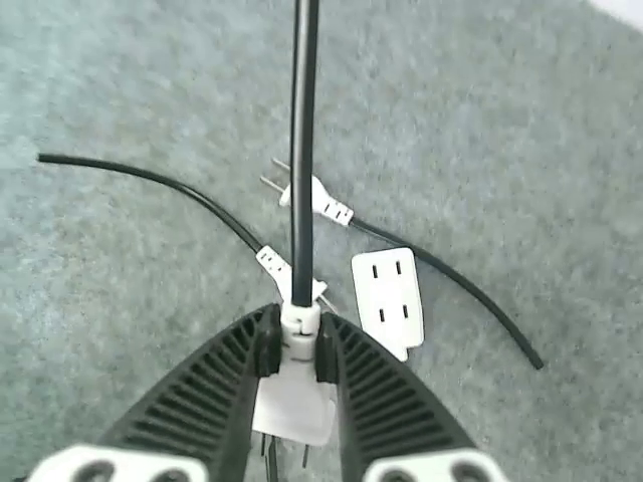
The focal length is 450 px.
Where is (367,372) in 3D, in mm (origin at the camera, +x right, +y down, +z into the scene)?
(8, 29, 102)

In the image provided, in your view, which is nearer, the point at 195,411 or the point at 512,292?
the point at 195,411

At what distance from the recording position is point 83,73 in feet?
0.849

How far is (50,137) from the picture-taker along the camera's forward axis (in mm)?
254

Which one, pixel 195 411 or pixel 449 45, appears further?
pixel 449 45

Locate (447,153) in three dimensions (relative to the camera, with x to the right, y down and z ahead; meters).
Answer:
(0.066, -0.050, 0.257)

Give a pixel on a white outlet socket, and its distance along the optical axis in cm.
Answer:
(387, 299), 22.5 cm

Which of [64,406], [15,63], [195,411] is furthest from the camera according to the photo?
[15,63]

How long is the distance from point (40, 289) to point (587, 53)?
335 millimetres

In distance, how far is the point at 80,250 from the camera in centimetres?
24.6

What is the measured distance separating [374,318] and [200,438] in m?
0.151

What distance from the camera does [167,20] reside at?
0.867 ft

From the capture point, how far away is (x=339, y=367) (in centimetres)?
10.7

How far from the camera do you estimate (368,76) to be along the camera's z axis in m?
0.263

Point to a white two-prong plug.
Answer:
(292, 401)

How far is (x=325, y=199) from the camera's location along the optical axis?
0.244m

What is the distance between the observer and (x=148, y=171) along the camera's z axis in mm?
252

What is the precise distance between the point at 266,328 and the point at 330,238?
0.137 m

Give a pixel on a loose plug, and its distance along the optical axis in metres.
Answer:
[268,259], 0.238 metres

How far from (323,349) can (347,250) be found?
0.132 metres
